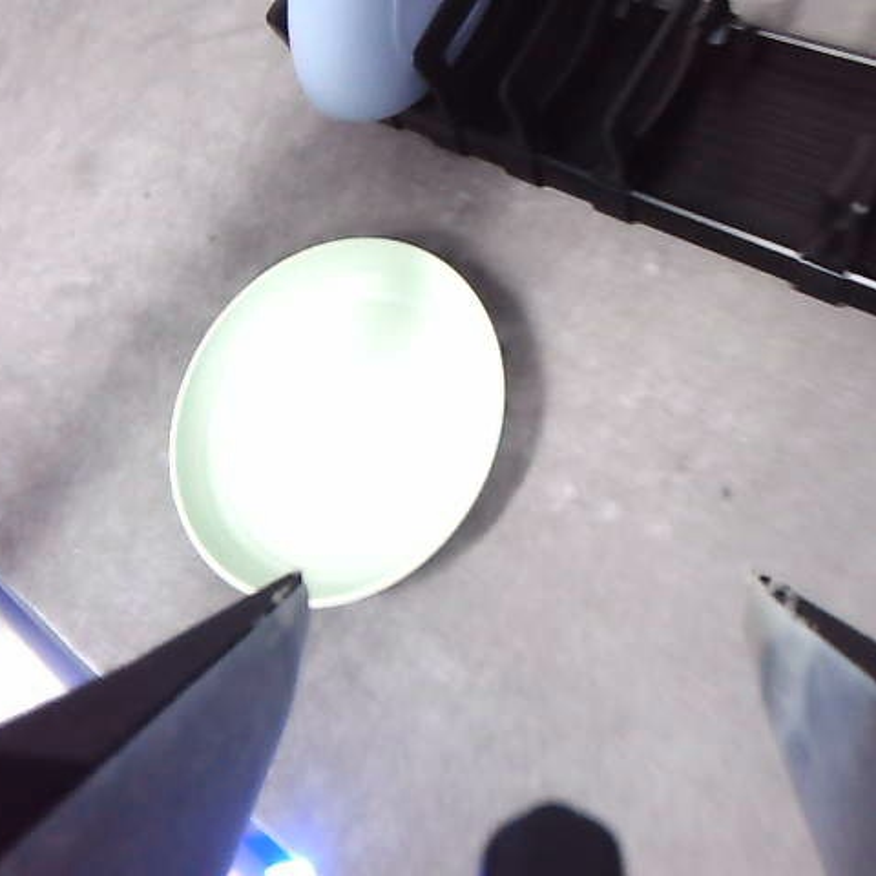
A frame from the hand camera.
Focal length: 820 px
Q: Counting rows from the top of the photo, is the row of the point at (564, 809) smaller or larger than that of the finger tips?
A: The row number is larger for the point at (564, 809).
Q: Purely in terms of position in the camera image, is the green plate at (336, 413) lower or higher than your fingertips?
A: In the camera image, the green plate at (336, 413) appears higher than the fingertips.
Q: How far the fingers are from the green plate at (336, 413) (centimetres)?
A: Something like 35 cm.
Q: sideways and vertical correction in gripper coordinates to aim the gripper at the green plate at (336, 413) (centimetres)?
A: You'd move 11 cm left and 8 cm down.
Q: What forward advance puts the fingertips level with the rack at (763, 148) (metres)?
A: 0.32 m forward.
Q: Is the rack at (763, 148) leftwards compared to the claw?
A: no
